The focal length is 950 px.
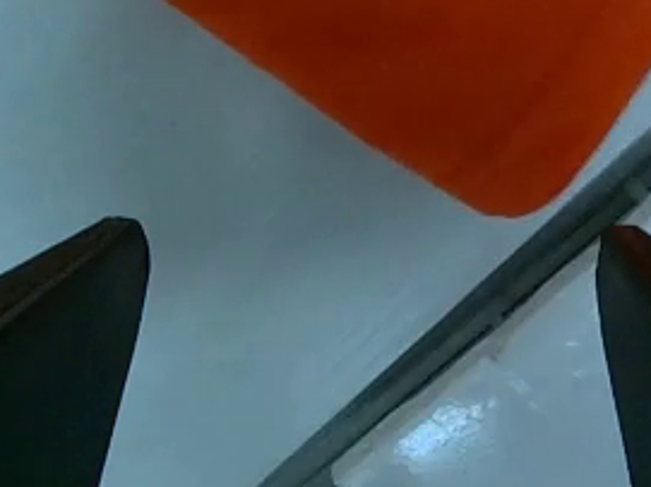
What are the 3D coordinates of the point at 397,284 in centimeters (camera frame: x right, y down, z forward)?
(1.9, 1.0, 24.1)

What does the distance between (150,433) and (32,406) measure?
0.147 meters

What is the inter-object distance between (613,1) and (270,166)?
8.2 cm

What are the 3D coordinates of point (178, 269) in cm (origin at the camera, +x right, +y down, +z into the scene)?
(-3.3, 0.6, 22.4)

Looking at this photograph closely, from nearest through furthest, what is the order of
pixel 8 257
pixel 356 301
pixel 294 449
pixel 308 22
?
pixel 308 22 → pixel 8 257 → pixel 356 301 → pixel 294 449

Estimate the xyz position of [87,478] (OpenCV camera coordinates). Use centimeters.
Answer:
(-3.2, 3.1, 13.3)

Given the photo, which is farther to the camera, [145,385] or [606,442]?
[606,442]

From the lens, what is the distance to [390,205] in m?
0.224

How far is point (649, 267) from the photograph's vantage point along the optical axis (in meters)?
0.118

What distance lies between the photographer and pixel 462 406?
0.269 m

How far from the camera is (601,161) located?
0.231m

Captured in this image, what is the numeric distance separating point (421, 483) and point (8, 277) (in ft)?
0.622

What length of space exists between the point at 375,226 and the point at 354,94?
0.152 feet

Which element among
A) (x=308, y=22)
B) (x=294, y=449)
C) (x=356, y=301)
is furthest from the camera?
(x=294, y=449)

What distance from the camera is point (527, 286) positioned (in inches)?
9.99

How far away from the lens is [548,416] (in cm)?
28.0

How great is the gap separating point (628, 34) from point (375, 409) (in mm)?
129

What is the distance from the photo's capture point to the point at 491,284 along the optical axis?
9.84 inches

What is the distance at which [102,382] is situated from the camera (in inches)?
5.38

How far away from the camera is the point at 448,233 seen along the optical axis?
0.234m

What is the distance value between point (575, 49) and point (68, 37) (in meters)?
0.102

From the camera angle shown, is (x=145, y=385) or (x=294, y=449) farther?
(x=294, y=449)
